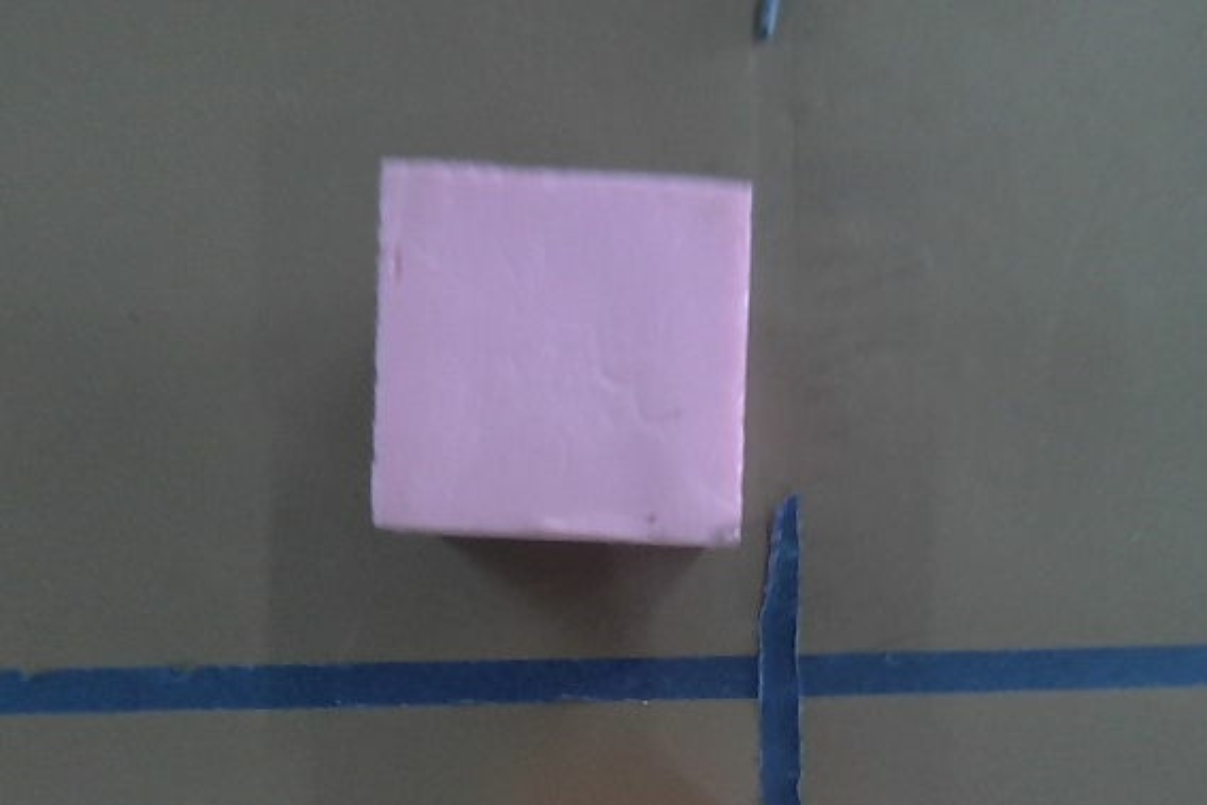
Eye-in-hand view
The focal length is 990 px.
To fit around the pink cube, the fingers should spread 62 mm.
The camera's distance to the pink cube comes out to 167 mm.
